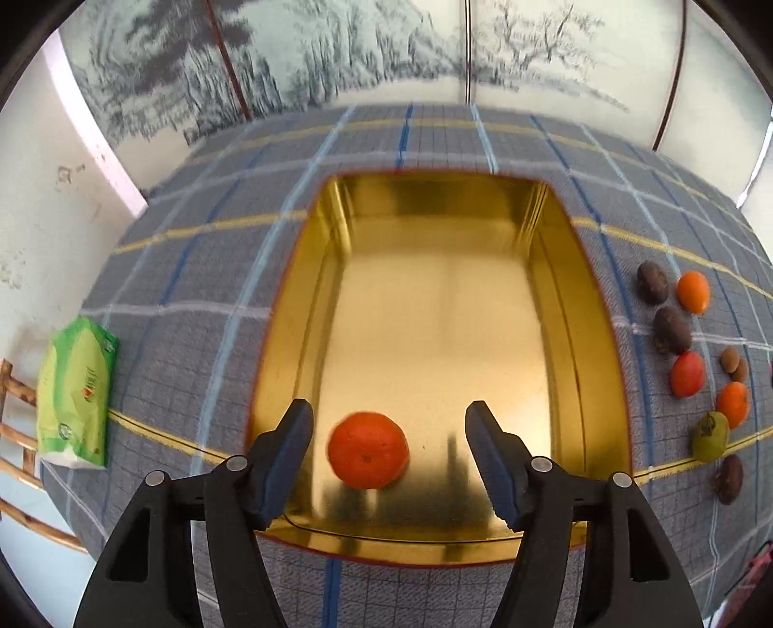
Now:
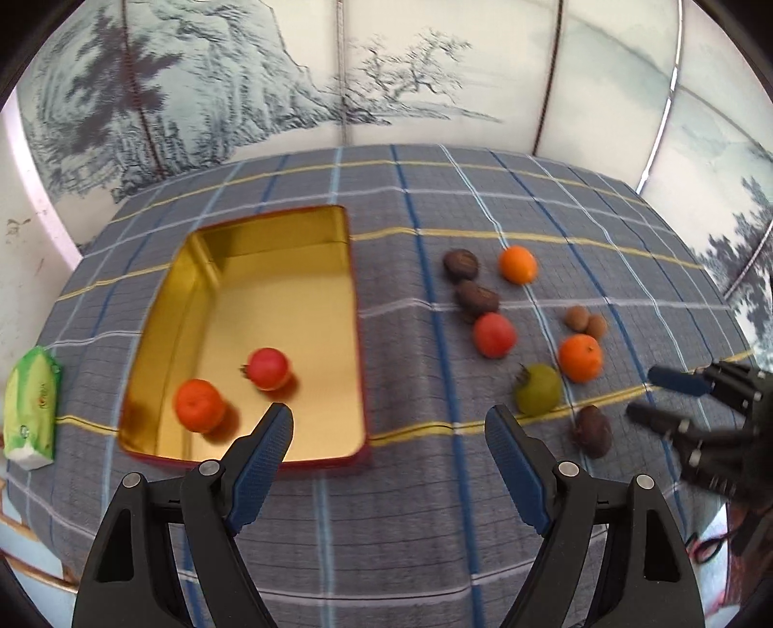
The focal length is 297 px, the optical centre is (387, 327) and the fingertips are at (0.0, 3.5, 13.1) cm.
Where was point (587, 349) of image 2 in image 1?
[743, 399]
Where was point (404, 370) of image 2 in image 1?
[623, 406]
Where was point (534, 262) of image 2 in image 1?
[708, 292]
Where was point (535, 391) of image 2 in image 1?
[715, 441]
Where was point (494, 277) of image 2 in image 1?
[674, 301]
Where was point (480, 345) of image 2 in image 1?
[676, 382]
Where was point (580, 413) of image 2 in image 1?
[725, 462]
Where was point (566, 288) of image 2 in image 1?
[718, 323]
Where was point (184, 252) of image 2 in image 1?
[318, 204]
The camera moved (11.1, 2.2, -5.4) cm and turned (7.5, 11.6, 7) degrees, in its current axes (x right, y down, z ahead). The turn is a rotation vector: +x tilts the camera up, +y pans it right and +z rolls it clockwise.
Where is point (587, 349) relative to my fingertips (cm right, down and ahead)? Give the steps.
Same point in image 1: (743, 399)
Lens distortion: too large to triangulate
Depth ≈ 19.7 cm
Right of the camera ≈ 15.8 cm
Down from the camera ≈ 1.7 cm
From the fingertips = (right, down, depth) - fingertips = (15.8, 1.7, 19.7) - (0.0, 3.5, 13.1) = (15.8, -1.8, 6.6) cm
Between the fingers? no
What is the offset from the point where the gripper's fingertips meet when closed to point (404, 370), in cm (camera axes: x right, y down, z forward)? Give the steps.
Same point in image 1: (623, 406)
Lens distortion: too large to triangulate
Depth ≈ 21.4 cm
Right of the camera = (x - centre x) * depth / focal length = (404 - 387) * 21.4 / 297 = 1.2 cm
Down from the camera = (y - centre y) * depth / focal length = (370 - 327) * 21.4 / 297 = 3.1 cm
From the fingertips = (right, down, depth) - fingertips = (1.2, 3.1, 21.4) - (0.0, 3.5, 13.1) = (1.2, -0.4, 8.3) cm
Between the fingers? no
